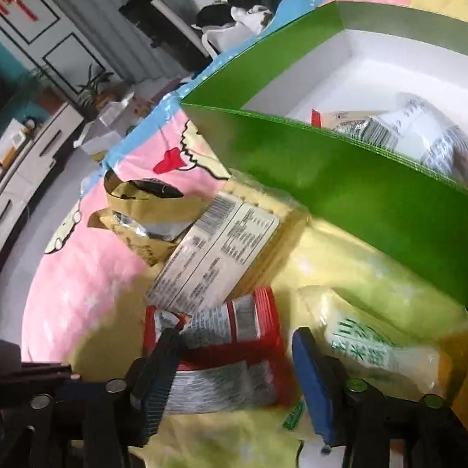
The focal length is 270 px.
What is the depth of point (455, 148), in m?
0.07
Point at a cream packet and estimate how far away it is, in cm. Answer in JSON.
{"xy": [223, 253], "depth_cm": 14.6}
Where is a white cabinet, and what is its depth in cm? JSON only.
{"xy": [20, 169], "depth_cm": 131.0}
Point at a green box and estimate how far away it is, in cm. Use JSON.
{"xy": [394, 209], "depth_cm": 9.1}
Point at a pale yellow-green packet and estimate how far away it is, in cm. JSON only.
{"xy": [368, 341], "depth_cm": 9.8}
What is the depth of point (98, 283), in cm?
20.1
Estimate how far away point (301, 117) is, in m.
0.19
